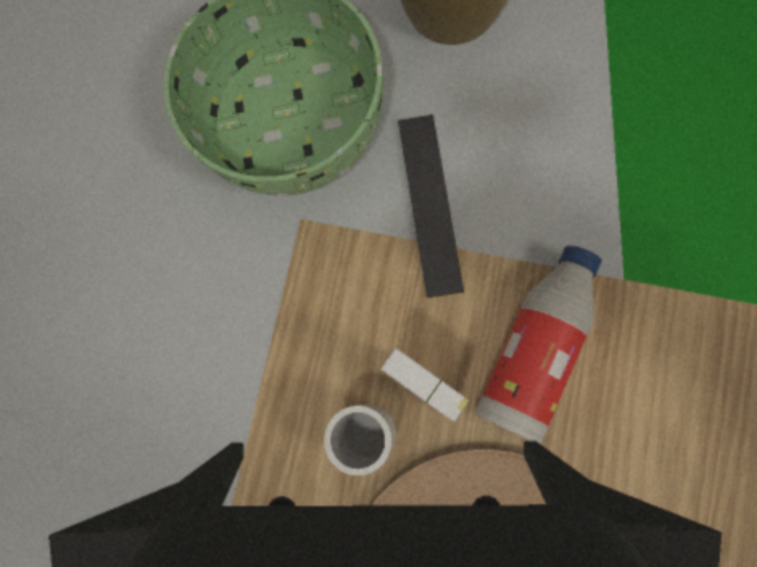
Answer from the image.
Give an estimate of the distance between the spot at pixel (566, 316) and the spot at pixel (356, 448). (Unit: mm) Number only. 192
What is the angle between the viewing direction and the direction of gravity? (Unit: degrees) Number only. 11
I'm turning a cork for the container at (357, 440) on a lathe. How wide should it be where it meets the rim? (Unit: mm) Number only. 38
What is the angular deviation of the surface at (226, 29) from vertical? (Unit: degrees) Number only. 8
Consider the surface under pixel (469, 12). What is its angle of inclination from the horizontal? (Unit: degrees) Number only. 86
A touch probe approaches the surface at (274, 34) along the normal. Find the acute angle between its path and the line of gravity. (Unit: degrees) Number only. 68
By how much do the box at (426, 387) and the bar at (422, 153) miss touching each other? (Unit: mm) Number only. 53
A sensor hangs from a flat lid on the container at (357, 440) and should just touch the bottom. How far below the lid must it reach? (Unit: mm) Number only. 73
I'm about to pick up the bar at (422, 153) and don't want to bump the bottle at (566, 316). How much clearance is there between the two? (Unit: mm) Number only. 48
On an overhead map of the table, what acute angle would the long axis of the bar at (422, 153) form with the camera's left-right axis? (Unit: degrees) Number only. 82
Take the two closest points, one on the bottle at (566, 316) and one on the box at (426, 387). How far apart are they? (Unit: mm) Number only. 14
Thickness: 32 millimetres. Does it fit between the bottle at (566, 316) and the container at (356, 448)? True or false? True.
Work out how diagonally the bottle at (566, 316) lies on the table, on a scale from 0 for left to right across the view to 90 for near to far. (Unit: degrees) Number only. 64
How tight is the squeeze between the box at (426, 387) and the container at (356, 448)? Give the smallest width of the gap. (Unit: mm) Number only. 26
